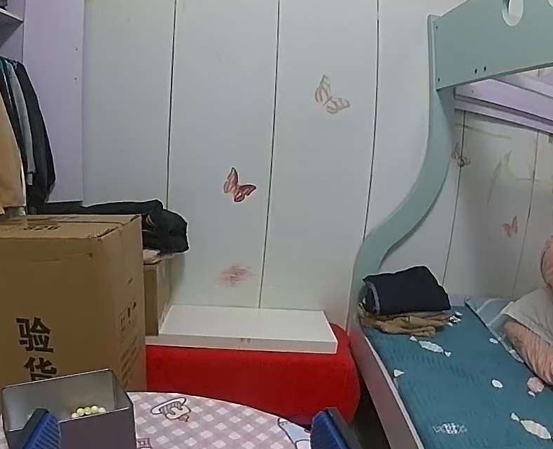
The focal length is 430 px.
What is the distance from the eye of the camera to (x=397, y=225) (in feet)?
5.664

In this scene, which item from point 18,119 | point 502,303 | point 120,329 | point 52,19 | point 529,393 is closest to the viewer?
point 120,329

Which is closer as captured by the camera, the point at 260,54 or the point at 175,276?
the point at 260,54

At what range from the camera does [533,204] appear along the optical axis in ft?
5.776

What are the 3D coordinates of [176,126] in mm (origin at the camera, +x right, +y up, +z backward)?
(-371, 389, -1624)

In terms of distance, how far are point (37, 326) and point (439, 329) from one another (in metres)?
1.392

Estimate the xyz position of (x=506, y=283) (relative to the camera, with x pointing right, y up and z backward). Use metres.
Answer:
(1.090, -0.220, -1.815)

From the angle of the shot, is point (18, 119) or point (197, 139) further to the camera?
point (197, 139)

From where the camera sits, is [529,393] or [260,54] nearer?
[529,393]

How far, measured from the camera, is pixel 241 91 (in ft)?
5.316

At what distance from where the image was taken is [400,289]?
155.7cm

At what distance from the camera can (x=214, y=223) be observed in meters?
1.701

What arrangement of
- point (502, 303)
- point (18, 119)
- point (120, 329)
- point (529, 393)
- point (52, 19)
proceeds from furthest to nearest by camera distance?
point (502, 303), point (52, 19), point (18, 119), point (529, 393), point (120, 329)

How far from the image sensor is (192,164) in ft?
5.431

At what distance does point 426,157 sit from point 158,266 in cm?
113.5

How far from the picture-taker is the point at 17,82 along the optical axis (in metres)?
1.290

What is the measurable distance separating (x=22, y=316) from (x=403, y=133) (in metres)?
1.506

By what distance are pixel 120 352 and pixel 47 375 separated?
0.746ft

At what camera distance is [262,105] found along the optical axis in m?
1.636

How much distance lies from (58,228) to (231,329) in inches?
29.28

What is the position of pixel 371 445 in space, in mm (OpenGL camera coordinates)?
(395, -811, -1472)

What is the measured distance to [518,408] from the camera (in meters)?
1.049

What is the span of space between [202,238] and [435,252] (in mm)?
979
